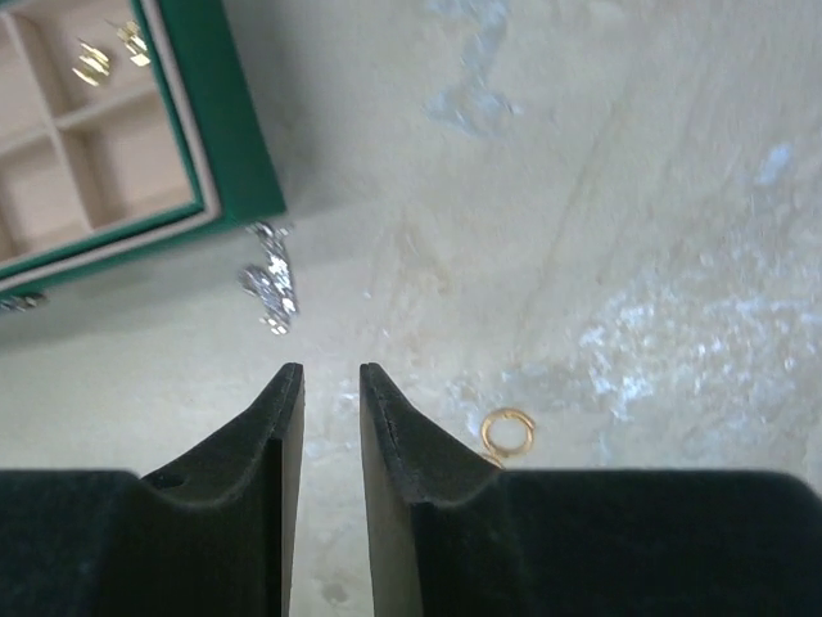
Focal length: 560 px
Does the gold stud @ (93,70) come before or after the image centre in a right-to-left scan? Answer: after
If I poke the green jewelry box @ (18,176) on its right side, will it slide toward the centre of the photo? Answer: no
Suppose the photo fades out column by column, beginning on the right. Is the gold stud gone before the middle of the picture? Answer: no
